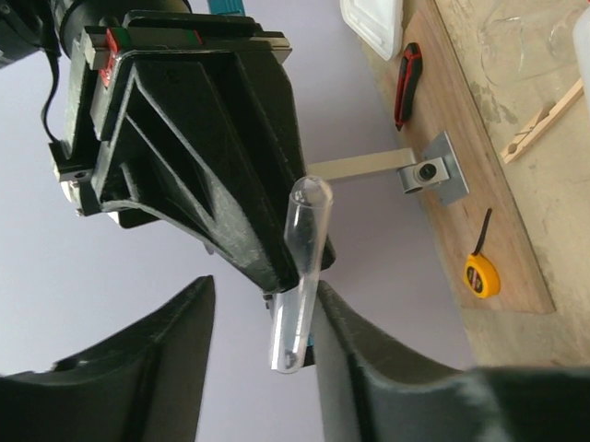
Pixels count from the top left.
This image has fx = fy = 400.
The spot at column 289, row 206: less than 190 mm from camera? Yes
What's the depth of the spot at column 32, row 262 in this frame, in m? 0.670 m from the camera.
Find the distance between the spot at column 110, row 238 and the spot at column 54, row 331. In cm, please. About 17.8 cm apart.
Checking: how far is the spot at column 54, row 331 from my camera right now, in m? About 0.653 m from the camera.
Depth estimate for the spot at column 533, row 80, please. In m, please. I'd estimate 0.414 m.
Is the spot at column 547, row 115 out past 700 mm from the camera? No
